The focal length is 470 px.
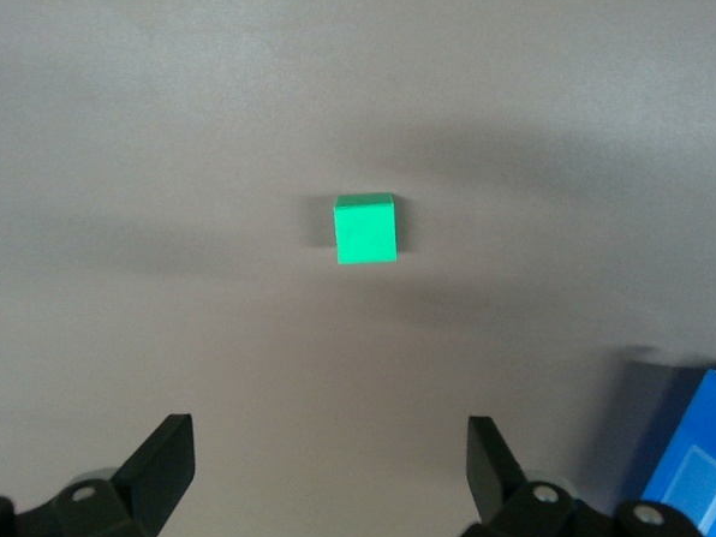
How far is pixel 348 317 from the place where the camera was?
11.93 inches

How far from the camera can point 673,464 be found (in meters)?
0.294

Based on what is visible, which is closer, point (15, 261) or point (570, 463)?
point (15, 261)

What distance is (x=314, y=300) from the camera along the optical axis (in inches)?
11.80

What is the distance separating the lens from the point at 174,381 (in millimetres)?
323

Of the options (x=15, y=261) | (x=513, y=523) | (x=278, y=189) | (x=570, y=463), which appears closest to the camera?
(x=513, y=523)

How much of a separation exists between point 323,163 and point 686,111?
204 millimetres

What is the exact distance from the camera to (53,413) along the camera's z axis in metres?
0.336

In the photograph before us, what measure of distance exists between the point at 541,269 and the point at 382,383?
12.8cm

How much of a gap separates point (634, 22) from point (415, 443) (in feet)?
0.956

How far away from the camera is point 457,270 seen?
29.0 centimetres

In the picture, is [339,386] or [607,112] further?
[339,386]

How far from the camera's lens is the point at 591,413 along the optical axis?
1.056ft

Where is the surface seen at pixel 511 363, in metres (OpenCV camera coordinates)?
(0.103, 0.064, 0.311)

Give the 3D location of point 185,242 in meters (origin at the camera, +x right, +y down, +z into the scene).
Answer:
(-0.107, -0.016, 0.289)

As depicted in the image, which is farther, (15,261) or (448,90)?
(15,261)

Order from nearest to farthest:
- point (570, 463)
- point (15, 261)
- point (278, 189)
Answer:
1. point (278, 189)
2. point (15, 261)
3. point (570, 463)

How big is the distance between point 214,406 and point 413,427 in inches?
5.60

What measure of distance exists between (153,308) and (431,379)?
19.2 centimetres

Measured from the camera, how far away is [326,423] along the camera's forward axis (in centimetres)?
33.1

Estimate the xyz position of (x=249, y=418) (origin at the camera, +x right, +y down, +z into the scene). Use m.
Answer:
(-0.078, 0.107, 0.332)

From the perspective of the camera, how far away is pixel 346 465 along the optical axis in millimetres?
343

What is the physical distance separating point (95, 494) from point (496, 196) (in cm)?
23.9
